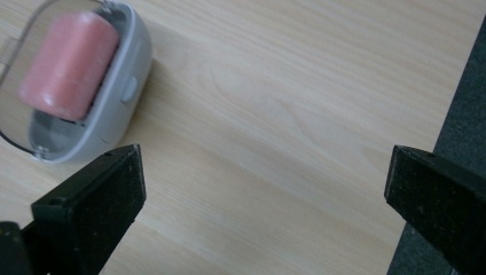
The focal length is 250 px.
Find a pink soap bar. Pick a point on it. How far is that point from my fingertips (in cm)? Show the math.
Where the fingertips would meet: pixel (262, 151), depth: about 11.2 cm
Pink soap bar: pixel (64, 76), depth: about 16.6 cm
Forward = object depth - fingertip depth = 16.6 - 11.2 = 5.4 cm
Right of the fingertips: about -12.8 cm
Down from the fingertips: about -4.8 cm
Distance = sqrt(forward^2 + right^2 + down^2) = sqrt(5.4^2 + (-12.8)^2 + (-4.8)^2) = 14.7 cm
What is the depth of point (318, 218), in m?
0.21
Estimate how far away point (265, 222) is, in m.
0.21
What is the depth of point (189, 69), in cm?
23.4
